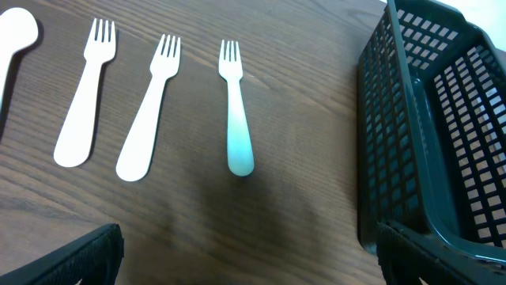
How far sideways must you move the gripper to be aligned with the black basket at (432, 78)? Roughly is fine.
It's 24 centimetres to the right.
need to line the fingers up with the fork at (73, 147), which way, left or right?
Left, as far as I can tell.
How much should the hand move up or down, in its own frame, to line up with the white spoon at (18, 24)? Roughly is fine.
It's 7 centimetres up in the gripper's frame.
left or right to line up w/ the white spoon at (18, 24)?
That's left.
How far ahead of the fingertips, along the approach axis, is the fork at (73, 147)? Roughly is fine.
10 centimetres forward.
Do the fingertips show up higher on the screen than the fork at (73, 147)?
Nope.
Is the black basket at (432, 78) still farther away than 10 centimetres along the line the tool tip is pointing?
Yep.
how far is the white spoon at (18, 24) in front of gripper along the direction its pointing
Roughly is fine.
19 centimetres ahead.
